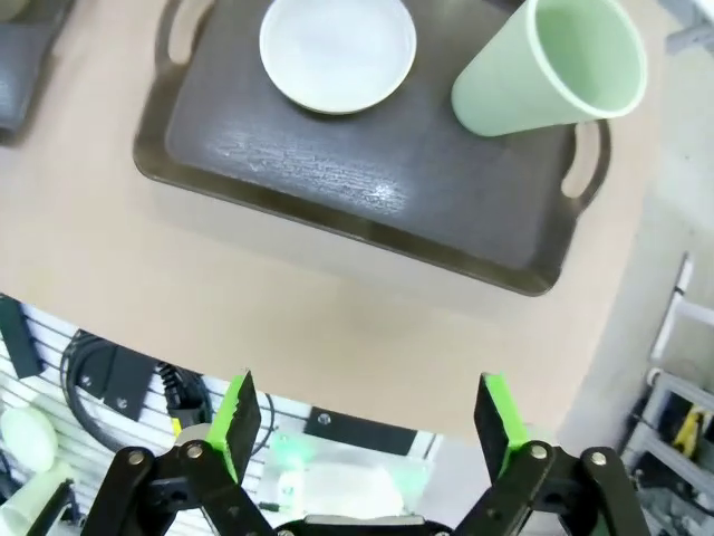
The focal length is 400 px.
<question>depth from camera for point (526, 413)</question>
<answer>39.5 centimeters</answer>
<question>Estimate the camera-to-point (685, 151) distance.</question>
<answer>137.0 centimeters</answer>
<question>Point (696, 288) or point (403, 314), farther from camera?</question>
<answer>point (696, 288)</answer>
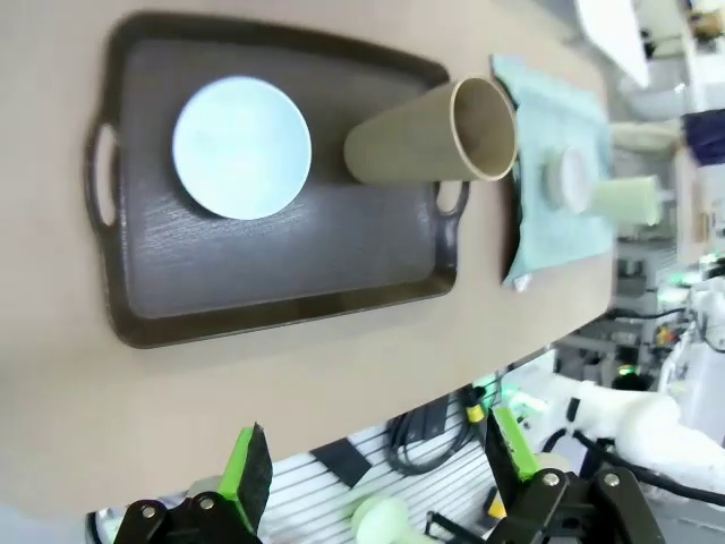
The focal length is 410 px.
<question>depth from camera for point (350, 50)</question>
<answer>39.1 centimeters</answer>
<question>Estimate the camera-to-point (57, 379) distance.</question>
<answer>27.7 centimeters</answer>
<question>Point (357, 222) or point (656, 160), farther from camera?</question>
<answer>point (656, 160)</answer>
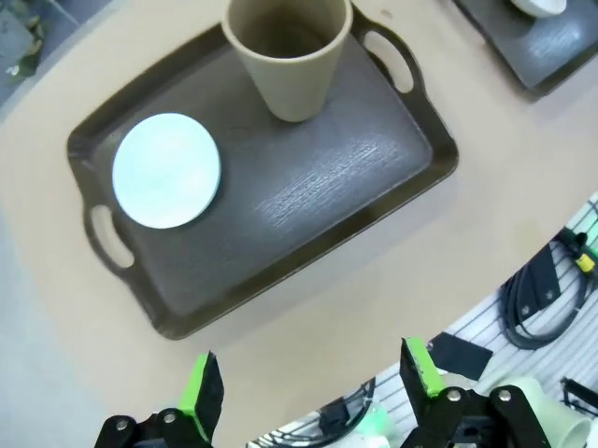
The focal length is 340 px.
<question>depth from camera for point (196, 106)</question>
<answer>36.1 centimeters</answer>
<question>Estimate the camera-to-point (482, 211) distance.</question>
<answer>35.9 centimeters</answer>
